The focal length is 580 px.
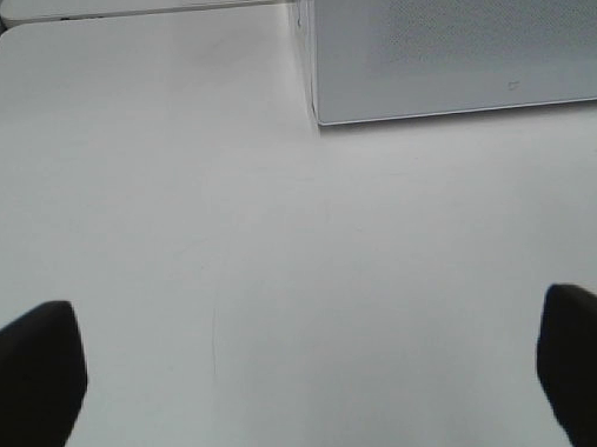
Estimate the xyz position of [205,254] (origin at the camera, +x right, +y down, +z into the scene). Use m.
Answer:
(-0.072, 0.024, 0.450)

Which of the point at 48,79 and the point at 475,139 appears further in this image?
the point at 48,79

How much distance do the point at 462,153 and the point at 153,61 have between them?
33.7 cm

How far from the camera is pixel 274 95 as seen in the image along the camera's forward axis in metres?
0.572

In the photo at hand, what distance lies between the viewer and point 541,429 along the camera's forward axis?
0.349 m

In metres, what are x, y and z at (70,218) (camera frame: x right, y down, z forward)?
(-0.187, -0.004, 0.483)

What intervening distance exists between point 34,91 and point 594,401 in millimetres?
615

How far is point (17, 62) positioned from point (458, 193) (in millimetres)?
485

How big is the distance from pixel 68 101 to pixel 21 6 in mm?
208

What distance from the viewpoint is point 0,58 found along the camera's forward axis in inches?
25.25

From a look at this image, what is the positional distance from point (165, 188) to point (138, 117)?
10.6cm

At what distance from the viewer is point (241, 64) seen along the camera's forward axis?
2.002 feet

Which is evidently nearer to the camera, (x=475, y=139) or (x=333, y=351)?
(x=333, y=351)

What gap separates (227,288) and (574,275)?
250mm

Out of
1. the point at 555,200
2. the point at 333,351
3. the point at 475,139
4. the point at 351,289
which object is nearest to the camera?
the point at 333,351

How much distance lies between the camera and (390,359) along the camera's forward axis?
1.260 feet

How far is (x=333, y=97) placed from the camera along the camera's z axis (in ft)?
1.605

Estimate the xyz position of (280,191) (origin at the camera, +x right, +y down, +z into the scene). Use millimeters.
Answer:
(-15, -27, 489)

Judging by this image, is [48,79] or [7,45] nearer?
[48,79]

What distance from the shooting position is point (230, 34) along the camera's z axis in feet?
2.119

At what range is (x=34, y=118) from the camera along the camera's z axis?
57.2cm

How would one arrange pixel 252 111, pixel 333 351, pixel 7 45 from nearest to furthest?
pixel 333 351 < pixel 252 111 < pixel 7 45

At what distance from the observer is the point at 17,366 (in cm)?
10.0
